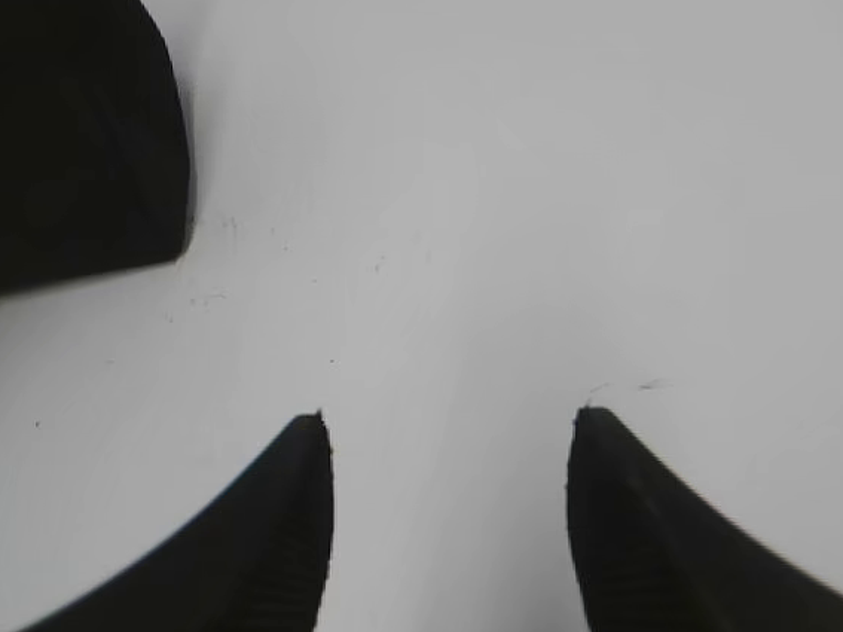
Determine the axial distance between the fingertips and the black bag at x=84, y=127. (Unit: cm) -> 27.8
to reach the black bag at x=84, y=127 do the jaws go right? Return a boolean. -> false
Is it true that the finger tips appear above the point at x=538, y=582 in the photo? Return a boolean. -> true
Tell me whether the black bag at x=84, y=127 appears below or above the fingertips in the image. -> above
